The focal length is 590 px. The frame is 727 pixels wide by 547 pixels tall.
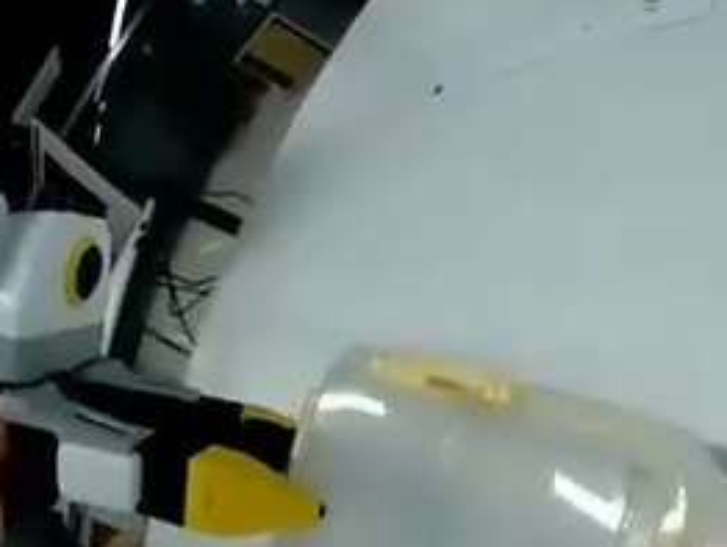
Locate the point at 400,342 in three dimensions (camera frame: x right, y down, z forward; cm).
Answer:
(2.3, 4.2, 35.3)

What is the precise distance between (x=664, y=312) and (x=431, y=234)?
0.196 m

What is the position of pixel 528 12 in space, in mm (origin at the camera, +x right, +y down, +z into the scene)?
(113, -219, 440)

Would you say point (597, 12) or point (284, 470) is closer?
point (284, 470)

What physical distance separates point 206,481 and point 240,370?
44.0 cm

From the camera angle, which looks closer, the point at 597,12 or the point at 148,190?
the point at 597,12

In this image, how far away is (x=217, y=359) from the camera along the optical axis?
726 mm

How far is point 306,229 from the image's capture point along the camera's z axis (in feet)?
2.013

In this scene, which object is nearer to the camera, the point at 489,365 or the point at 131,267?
the point at 489,365

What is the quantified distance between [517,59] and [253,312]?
0.390 metres

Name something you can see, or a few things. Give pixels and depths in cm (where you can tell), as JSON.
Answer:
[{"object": "table", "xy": [653, 1], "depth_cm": 31.0}, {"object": "container", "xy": [473, 528]}]

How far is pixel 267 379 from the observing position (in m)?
0.533

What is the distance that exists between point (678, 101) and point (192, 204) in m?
0.921

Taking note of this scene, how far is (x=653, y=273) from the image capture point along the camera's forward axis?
0.214 m

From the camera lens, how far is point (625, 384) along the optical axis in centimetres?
20.1

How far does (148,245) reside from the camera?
0.856m

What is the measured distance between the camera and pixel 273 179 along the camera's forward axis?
0.889 meters

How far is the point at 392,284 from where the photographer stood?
394 millimetres
